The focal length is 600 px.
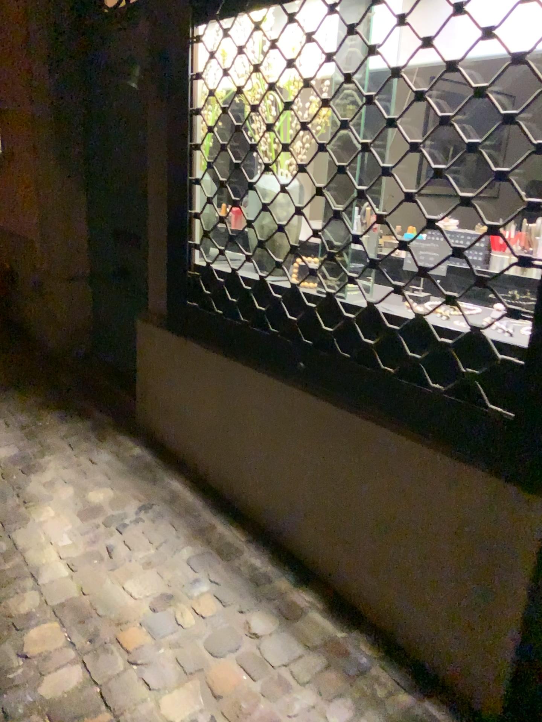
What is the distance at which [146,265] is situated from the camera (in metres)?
2.71

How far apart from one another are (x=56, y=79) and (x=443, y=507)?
2991mm

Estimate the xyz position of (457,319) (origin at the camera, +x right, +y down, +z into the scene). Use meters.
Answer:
(0.47, -0.09, 1.52)

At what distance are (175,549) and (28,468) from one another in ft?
2.65

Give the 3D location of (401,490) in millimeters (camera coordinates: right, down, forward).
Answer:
(367, 386, 1680)

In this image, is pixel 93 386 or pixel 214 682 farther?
pixel 93 386

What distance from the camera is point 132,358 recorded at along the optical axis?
3270 mm

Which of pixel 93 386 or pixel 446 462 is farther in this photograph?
pixel 93 386

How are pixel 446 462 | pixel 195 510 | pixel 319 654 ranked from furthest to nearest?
1. pixel 195 510
2. pixel 319 654
3. pixel 446 462

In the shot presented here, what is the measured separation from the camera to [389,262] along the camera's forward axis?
5.31 feet

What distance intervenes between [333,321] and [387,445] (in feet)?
1.36

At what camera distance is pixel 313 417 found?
193 centimetres

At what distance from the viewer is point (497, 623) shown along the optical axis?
4.88 feet

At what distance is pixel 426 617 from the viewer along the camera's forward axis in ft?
5.44

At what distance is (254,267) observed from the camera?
213 cm

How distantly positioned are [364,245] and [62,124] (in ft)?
7.68

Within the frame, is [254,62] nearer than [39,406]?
Yes

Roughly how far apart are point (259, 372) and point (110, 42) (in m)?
2.09

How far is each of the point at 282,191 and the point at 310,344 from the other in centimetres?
54

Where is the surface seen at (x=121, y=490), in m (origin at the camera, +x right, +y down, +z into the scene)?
(-0.59, 0.54, 2.36)

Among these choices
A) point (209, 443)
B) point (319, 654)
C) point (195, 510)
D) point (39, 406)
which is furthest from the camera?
point (39, 406)

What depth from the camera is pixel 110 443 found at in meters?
2.71

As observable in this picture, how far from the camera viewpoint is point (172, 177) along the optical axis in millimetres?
2488
